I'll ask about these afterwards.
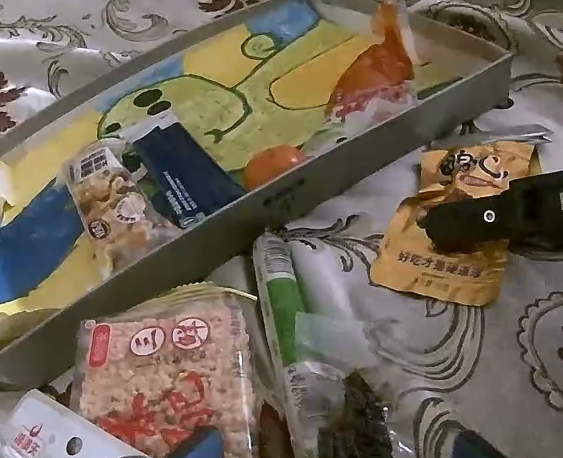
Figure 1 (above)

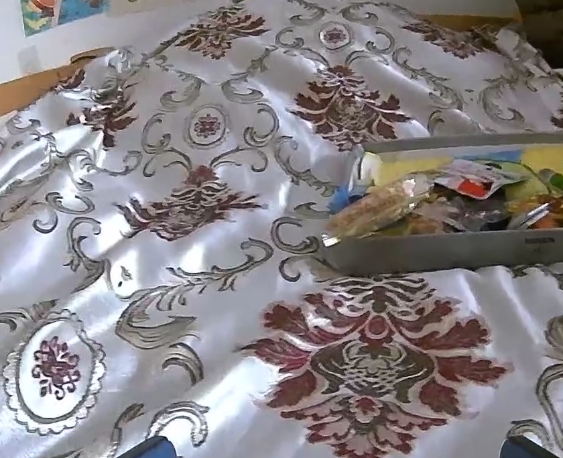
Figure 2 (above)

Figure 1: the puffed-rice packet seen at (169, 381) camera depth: 18.1 cm.
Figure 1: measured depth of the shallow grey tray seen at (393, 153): 28.2 cm.
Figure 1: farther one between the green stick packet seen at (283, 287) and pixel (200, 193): Pixel (200, 193).
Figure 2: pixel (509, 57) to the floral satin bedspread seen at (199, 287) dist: 79.8 cm.
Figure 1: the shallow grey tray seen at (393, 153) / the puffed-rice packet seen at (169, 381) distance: 17.8 cm.
